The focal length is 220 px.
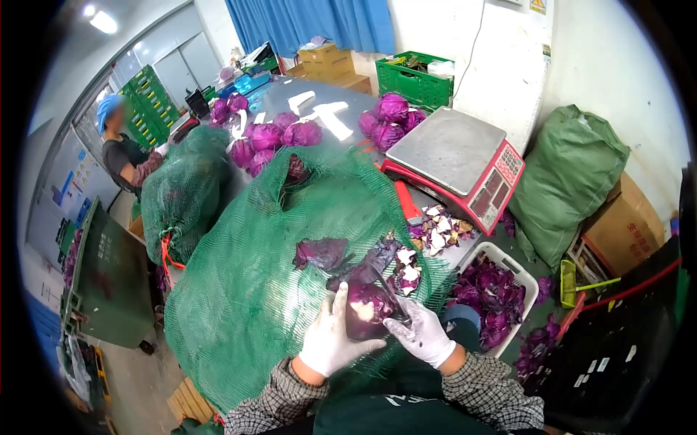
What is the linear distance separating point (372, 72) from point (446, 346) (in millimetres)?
2334

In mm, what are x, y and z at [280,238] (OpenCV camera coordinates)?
(-189, 47, 525)

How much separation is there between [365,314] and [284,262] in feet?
0.90

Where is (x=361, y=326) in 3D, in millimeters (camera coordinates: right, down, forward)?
(7, 168, 321)

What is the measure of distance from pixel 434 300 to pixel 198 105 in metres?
1.96

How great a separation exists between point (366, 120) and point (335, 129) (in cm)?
17.7

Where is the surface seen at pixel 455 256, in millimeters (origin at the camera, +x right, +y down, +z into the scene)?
(217, 82, 450)

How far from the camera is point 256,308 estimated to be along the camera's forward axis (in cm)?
41.7

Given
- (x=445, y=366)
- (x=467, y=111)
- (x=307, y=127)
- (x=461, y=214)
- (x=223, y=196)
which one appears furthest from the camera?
(x=467, y=111)

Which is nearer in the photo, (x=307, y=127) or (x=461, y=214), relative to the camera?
(x=461, y=214)

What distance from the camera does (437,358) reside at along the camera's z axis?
0.26 metres

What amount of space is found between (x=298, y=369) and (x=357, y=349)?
0.311 ft

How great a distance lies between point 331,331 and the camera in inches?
11.56

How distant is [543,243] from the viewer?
1019 mm

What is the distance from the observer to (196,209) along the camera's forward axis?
52.5cm

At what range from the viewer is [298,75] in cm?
235.9

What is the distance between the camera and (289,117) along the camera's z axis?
72.6 centimetres

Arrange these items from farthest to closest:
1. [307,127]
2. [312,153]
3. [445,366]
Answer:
[307,127] → [312,153] → [445,366]

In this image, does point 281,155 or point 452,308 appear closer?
point 281,155

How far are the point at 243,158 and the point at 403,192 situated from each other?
56.5 cm

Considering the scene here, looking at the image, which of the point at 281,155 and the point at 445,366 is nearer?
the point at 445,366

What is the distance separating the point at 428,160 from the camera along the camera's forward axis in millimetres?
476

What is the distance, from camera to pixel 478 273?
3.005ft
